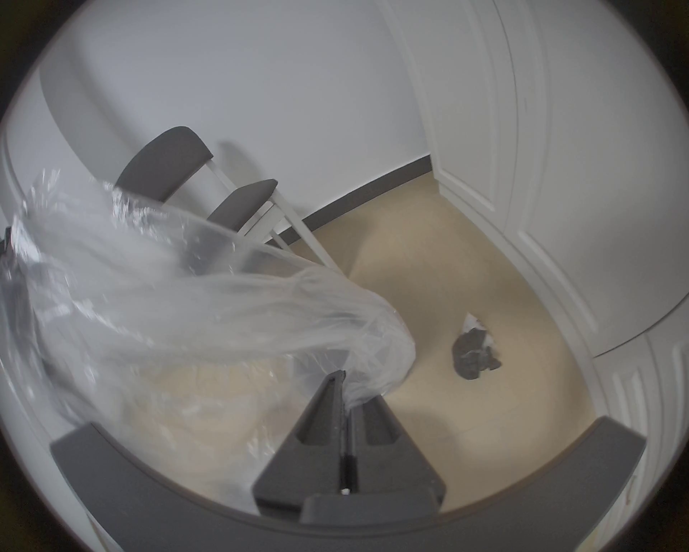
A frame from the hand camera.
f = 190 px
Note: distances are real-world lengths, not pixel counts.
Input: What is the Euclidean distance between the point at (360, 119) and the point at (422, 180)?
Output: 42.7 centimetres.
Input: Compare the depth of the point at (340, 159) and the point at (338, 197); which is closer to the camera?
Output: The point at (340, 159).
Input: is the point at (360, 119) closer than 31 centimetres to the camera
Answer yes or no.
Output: No.
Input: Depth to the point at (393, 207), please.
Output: 82.4 centimetres.
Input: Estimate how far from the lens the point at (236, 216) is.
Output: 36.2 centimetres.
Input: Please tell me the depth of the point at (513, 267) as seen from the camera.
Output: 44.3 centimetres.
